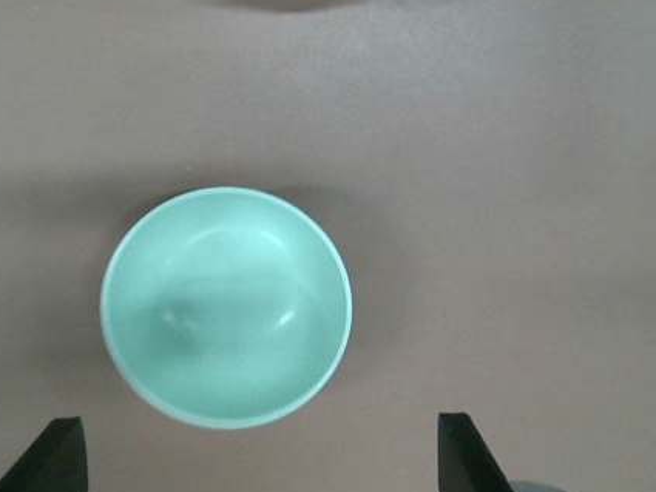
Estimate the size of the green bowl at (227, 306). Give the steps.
Actual size ≈ 13.8 cm
Edges: (101, 307), (351, 307)
Size in the image = 351 - 101 = 250 px
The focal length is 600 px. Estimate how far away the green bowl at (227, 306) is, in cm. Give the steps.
Depth = focal length · actual size / size in the image = 600 · 13.8 / 250 = 33.1 cm
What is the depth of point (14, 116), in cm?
34.2
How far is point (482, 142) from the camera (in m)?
0.357
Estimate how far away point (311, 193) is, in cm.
36.0
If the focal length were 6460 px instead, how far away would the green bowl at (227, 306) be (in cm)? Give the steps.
Depth = focal length · actual size / size in the image = 6460 · 13.8 / 250 = 356.6 cm
